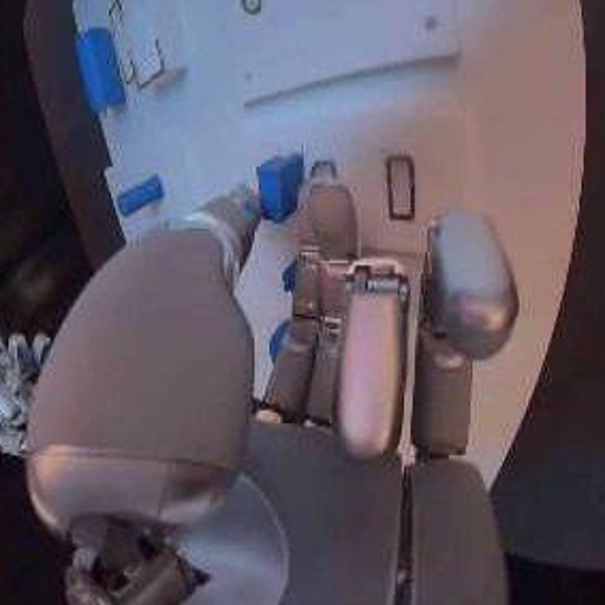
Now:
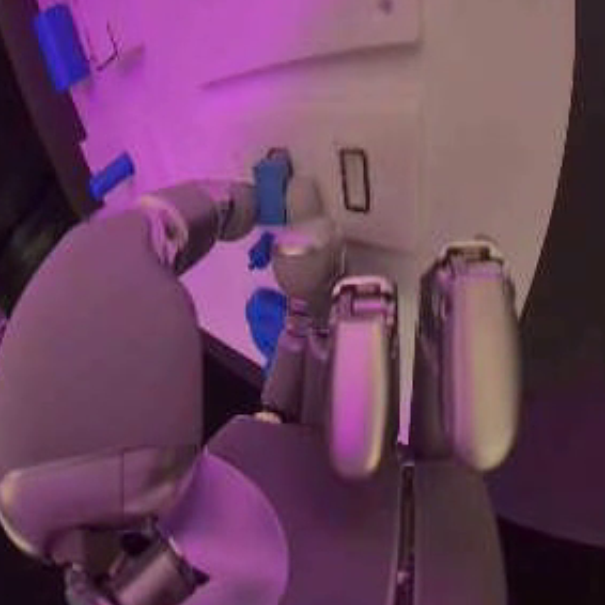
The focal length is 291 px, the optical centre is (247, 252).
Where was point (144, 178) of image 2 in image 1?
[174, 201]
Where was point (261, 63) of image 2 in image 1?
[313, 77]
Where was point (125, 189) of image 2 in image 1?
[147, 214]
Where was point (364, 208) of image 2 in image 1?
[409, 216]
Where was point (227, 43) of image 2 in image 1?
[280, 60]
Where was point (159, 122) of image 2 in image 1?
[196, 145]
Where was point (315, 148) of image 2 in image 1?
[359, 158]
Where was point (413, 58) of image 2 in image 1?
[452, 71]
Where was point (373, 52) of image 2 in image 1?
[416, 67]
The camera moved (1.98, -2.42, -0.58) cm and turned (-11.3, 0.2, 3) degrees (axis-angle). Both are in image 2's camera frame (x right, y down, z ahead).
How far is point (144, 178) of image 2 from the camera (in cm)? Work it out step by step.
In image 1: (174, 201)
Lens distortion: too large to triangulate
Depth ≈ 23.6 cm
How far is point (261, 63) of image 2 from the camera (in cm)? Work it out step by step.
In image 1: (313, 77)
Lens distortion: too large to triangulate
Depth ≈ 11.4 cm
